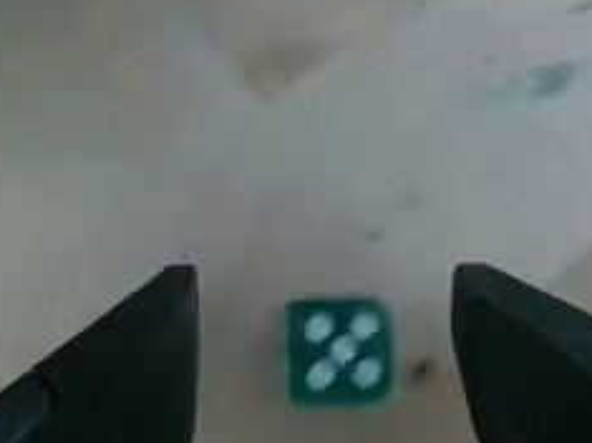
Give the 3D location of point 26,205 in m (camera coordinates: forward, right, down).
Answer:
(0.118, -0.040, -0.002)

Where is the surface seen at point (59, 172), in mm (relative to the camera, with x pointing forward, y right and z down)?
(119, -35, -7)

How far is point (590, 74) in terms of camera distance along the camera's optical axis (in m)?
0.128

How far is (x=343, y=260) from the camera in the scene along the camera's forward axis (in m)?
0.121

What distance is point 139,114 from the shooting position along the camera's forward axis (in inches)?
4.76

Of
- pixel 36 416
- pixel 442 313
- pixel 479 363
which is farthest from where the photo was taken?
pixel 442 313

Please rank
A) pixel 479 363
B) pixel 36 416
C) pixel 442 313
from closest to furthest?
1. pixel 36 416
2. pixel 479 363
3. pixel 442 313

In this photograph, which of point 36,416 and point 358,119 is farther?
point 358,119

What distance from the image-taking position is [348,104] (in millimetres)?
124

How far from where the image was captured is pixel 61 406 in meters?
0.067

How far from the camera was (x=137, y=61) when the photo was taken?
0.122 m

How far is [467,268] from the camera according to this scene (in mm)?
108

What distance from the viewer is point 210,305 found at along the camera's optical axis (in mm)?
118

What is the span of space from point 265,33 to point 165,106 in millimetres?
19

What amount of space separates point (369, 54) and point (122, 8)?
0.127 feet

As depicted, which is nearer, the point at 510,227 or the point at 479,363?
the point at 479,363

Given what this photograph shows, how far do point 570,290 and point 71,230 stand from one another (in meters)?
0.073

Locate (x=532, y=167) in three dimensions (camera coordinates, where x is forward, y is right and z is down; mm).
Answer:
(125, 36, -8)

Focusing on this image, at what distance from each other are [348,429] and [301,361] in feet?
0.038

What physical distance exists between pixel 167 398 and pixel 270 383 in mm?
35

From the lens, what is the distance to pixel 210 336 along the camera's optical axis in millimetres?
118

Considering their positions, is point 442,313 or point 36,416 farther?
point 442,313

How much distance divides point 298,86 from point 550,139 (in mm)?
39
